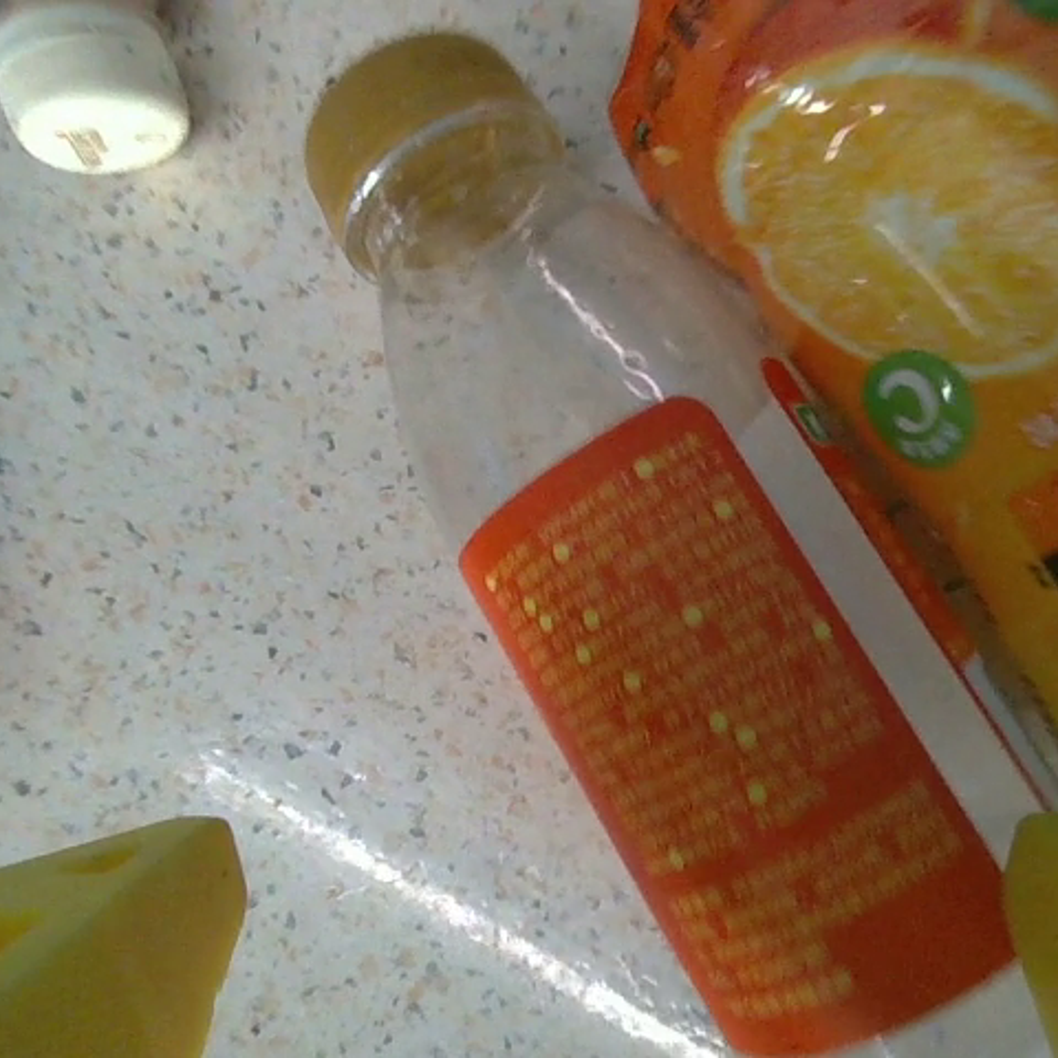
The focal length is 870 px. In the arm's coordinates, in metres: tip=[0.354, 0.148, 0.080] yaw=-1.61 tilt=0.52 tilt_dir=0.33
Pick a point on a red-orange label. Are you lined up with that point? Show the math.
Red-orange label: pixel (748, 750)
Spot straight below the gripper: (638, 825)
Gap right in the picture ≈ 0.013 m
Gap up in the picture ≈ 0.011 m
Picture right, in the arm's axes = (cos(yaw), sin(yaw)) = (cos(-1.61), sin(-1.61)) = (-0.039, -0.999)
Picture up, in the arm's axes = (-sin(yaw), cos(yaw)) = (0.999, -0.039)
Move = gap right × picture right + gap up × picture up = 0.013 × (-0.039, -0.999) + 0.011 × (0.999, -0.039) = (0.010, -0.013) m
Goal = tip + move = (0.354, 0.148) + (0.010, -0.013) = (0.364, 0.135) m
Length of the move = √(0.010² + (-0.013)²) = 0.016 m
Lined up (within 0.02 m)? 0.016 < 0.02, so yes
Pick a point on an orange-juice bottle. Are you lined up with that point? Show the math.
Orange-juice bottle: pixel (1001, 331)
Spot straight below the gripper: (638, 825)
Gap right in the picture ≈ 0.042 m
Gap up in the picture ≈ 0.058 m
Picture right, in the arm's axes = (cos(yaw), sin(yaw)) = (cos(-1.61), sin(-1.61)) = (-0.039, -0.999)
Picture up, in the arm's axes = (-sin(yaw), cos(yaw)) = (0.999, -0.039)
Move = gap right × picture right + gap up × picture up = 0.042 × (-0.039, -0.999) + 0.058 × (0.999, -0.039) = (0.056, -0.044) m
Goal = tip + move = (0.354, 0.148) + (0.056, -0.044) = (0.410, 0.104) m
Length of the move = √(0.056² + (-0.044)²) = 0.071 m
Lined up (within 0.02 m)? 0.071 ≥ 0.02, so no
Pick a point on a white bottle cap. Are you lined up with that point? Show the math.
White bottle cap: pixel (87, 89)
Spot straight below the gripper: (638, 825)
Gap right in the picture ≈ -0.110 m
Gap up in the picture ≈ 0.122 m
Picture right, in the arm's axes = (cos(yaw), sin(yaw)) = (cos(-1.61), sin(-1.61)) = (-0.039, -0.999)
Picture up, in the arm's axes = (-sin(yaw), cos(yaw)) = (0.999, -0.039)
Move = gap right × picture right + gap up × picture up = -0.110 × (-0.039, -0.999) + 0.122 × (0.999, -0.039) = (0.126, 0.105) m
Goal = tip + move = (0.354, 0.148) + (0.126, 0.105) = (0.480, 0.253) m
Length of the move = √(0.126² + 0.105²) = 0.164 m
Lined up (within 0.02 m)? 0.164 ≥ 0.02, so no
